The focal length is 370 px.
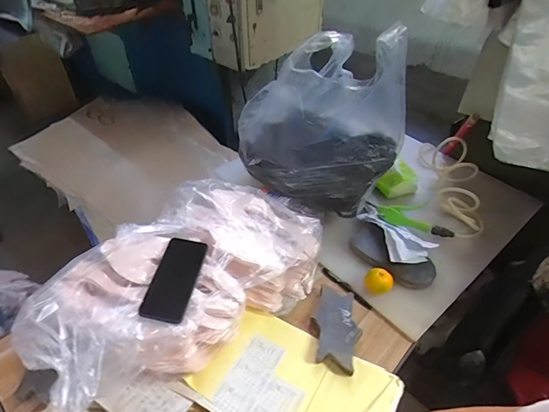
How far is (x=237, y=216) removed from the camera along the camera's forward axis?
76.4 cm

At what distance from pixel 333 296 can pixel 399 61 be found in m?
0.468

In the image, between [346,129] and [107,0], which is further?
[107,0]

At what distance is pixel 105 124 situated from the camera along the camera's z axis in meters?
1.612

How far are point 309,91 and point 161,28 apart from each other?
3.634 ft

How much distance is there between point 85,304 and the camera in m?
0.623

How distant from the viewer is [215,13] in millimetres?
1260

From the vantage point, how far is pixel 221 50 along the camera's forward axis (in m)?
1.349

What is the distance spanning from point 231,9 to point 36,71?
1.608 meters

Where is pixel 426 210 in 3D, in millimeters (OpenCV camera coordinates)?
(391, 12, 952)

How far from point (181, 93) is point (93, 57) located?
794mm

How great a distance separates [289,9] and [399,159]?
0.692m

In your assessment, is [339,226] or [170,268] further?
[339,226]

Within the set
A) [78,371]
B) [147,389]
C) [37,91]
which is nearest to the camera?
[78,371]

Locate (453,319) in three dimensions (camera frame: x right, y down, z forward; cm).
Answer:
(53.7, 34.1, 111.3)

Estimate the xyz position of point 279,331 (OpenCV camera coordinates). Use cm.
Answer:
(0.9, 24.5, 72.7)

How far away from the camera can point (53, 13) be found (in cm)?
140.9

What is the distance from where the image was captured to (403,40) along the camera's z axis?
1.988ft

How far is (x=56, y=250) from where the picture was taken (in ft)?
5.027

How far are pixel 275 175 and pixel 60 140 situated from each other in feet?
3.699

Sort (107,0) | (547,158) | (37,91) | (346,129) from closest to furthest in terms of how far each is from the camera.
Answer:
(547,158), (346,129), (107,0), (37,91)

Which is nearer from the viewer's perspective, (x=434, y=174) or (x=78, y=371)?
(x=78, y=371)

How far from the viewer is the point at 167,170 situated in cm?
156.3
